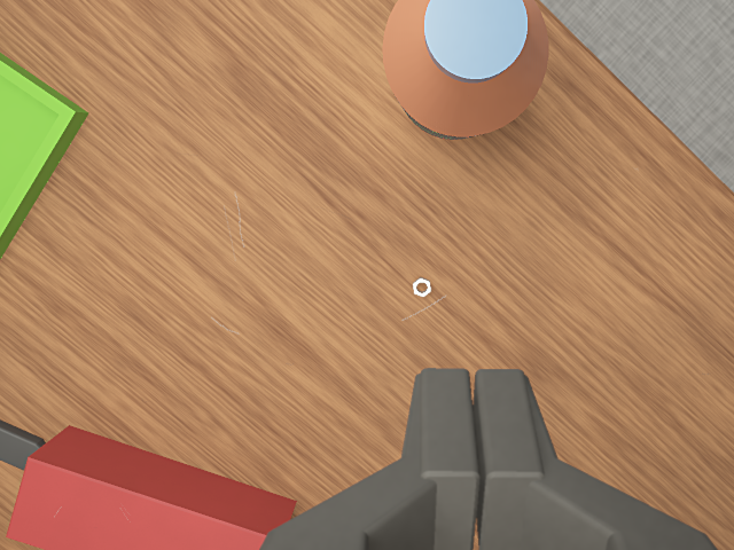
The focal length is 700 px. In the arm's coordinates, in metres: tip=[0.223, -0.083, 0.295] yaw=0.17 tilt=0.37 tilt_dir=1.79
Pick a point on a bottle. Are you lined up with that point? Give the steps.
Bottle: pixel (465, 56)
Where the gripper would land: (440, 224)
Error right in the picture ≈ 0.003 m
Error up in the picture ≈ 0.070 m
Picture right, in the arm's axes = (cos(yaw), sin(yaw)) = (cos(0.17), sin(0.17)) = (0.986, 0.169)
Picture up, in the arm's axes = (-sin(yaw), cos(yaw)) = (-0.169, 0.986)
Move = error right * picture right + error up * picture up = 0.003 * (0.986, 0.169) + 0.070 * (-0.169, 0.986) = (-0.009, 0.070) m
Target = tip + move = (0.223, -0.083) + (-0.009, 0.070) = (0.214, -0.013) m
Length of the move = sqrt((-0.009)^2 + 0.070^2) = 0.071 m
Lined up (within 0.02 m)? 0.071 >= 0.02, so no
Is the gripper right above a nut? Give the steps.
Nut: pixel (421, 292)
Where the gripper would land: (440, 224)
Error right in the picture ≈ -0.011 m
Error up in the picture ≈ -0.039 m
Picture right, in the arm's axes = (cos(yaw), sin(yaw)) = (cos(0.17), sin(0.17)) = (0.986, 0.169)
Picture up, in the arm's axes = (-sin(yaw), cos(yaw)) = (-0.169, 0.986)
Move = error right * picture right + error up * picture up = -0.011 * (0.986, 0.169) + (-0.039) * (-0.169, 0.986) = (-0.004, -0.040) m
Target = tip + move = (0.223, -0.083) + (-0.004, -0.040) = (0.219, -0.123) m
Length of the move = sqrt((-0.004)^2 + (-0.040)^2) = 0.040 m
Lined up (within 0.02 m)? 0.040 >= 0.02, so no
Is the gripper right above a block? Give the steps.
Block: pixel (134, 501)
Where the gripper would land: (440, 224)
Error right in the picture ≈ -0.163 m
Error up in the picture ≈ -0.148 m
Picture right, in the arm's axes = (cos(yaw), sin(yaw)) = (cos(0.17), sin(0.17)) = (0.986, 0.169)
Picture up, in the arm's axes = (-sin(yaw), cos(yaw)) = (-0.169, 0.986)
Move = error right * picture right + error up * picture up = -0.163 * (0.986, 0.169) + (-0.148) * (-0.169, 0.986) = (-0.136, -0.173) m
Target = tip + move = (0.223, -0.083) + (-0.136, -0.173) = (0.087, -0.256) m
Length of the move = sqrt((-0.136)^2 + (-0.173)^2) = 0.220 m
Lined up (within 0.02 m)? 0.220 >= 0.02, so no
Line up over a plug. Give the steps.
Plug: pixel (1, 440)
Where the gripper would land: (440, 224)
Error right in the picture ≈ -0.256 m
Error up in the picture ≈ -0.131 m
Picture right, in the arm's axes = (cos(yaw), sin(yaw)) = (cos(0.17), sin(0.17)) = (0.986, 0.169)
Picture up, in the arm's axes = (-sin(yaw), cos(yaw)) = (-0.169, 0.986)
Move = error right * picture right + error up * picture up = -0.256 * (0.986, 0.169) + (-0.131) * (-0.169, 0.986) = (-0.230, -0.172) m
Target = tip + move = (0.223, -0.083) + (-0.230, -0.172) = (-0.007, -0.255) m
Length of the move = sqrt((-0.230)^2 + (-0.172)^2) = 0.287 m
Lined up already (within 0.02 m)? 0.287 >= 0.02, so no
